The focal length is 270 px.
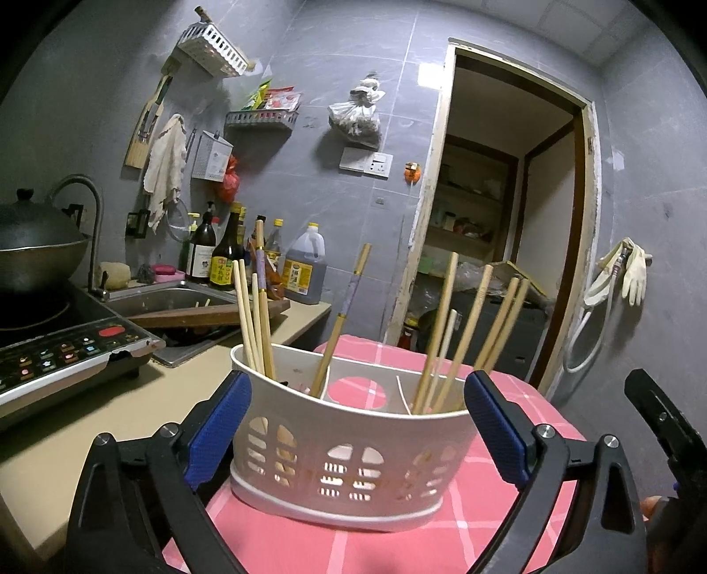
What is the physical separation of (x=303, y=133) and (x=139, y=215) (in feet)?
2.07

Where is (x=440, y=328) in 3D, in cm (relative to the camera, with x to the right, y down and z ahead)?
(7.1, 2.5, 21.6)

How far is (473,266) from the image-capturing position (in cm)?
137.7

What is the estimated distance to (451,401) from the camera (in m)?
0.20

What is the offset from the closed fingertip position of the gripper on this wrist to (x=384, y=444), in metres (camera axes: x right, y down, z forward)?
(0.018, 0.052, 0.011)

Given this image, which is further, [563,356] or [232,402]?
[563,356]

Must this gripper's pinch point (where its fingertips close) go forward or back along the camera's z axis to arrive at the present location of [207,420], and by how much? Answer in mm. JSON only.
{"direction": "back", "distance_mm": 57}

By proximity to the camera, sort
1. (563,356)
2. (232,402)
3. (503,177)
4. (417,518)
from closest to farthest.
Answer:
(232,402) < (417,518) < (563,356) < (503,177)

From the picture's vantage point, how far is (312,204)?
88.0 cm

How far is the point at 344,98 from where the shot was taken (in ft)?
2.65

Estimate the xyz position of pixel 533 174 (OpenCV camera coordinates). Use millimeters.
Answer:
(1349, -930, 1561)

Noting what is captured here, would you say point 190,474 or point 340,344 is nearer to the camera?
point 190,474

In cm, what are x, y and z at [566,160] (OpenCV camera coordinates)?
(127.5, -82.7, 109.4)

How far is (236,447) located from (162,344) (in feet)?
0.58

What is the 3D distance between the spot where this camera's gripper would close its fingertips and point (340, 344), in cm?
41.5

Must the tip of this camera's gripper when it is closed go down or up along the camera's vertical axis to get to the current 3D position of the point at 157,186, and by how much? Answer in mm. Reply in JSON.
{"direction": "up", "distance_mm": 339}

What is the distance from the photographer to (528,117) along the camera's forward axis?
4.356 feet

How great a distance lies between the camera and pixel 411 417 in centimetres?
13.9

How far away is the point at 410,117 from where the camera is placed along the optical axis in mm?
794

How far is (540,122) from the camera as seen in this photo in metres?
1.28

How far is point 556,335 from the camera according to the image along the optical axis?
2.900ft

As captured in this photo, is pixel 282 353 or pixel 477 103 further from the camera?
pixel 477 103

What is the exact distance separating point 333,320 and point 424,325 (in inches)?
43.07

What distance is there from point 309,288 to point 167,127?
671 millimetres

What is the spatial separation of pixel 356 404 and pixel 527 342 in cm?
127.2

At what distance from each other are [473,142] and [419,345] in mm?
1737

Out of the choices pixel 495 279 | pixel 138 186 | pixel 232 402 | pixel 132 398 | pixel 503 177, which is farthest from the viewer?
pixel 503 177
